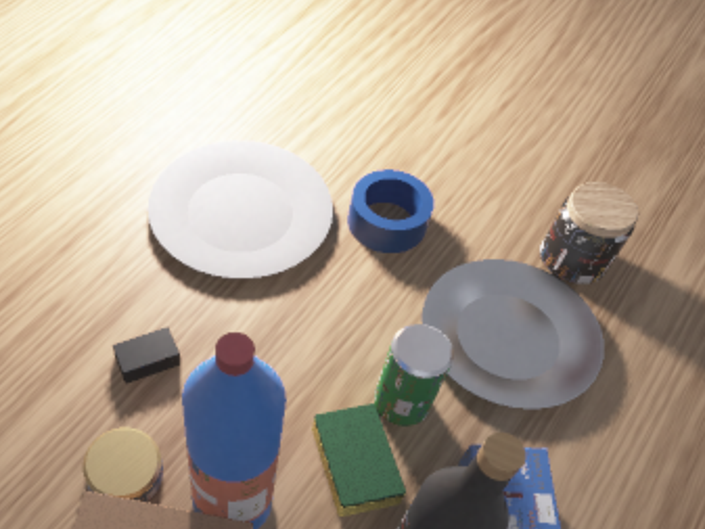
Camera-to-block at pixel (147, 354) range?
Answer:
88 centimeters
What's nearer the camera in this picture, point (84, 467) or point (482, 329)?
Answer:
point (84, 467)
Quick one: depth of point (9, 521)?
Answer:
75 centimeters
is the bottle at pixel (452, 525) closer than 90 centimeters to the camera
Answer:
yes
